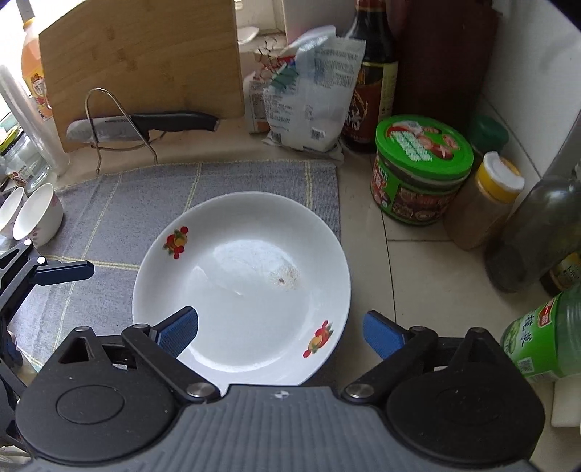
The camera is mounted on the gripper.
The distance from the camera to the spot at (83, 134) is 32 cm.
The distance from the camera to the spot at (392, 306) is 22 cm.
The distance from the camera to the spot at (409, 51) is 20 cm.
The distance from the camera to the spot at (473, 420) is 4 cm.
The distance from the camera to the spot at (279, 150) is 34 cm.
